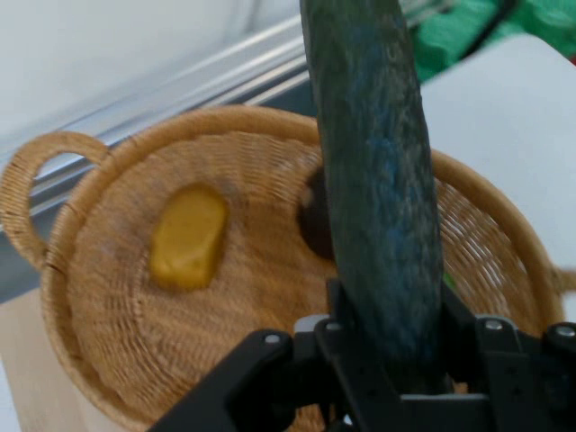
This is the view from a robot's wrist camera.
In this image, the depth of the basket at column 109, row 297 is roughly 416 mm.
The cucumber at column 379, row 179 sits 144 mm from the camera.
From the viewpoint of this photo, the surface at column 231, row 114 is 437 mm away.
Out of the surface at column 20, row 397 and the surface at column 345, row 35, the one further from the camera is the surface at column 20, row 397.
The picture puts the surface at column 396, row 325 at a depth of 147 mm.
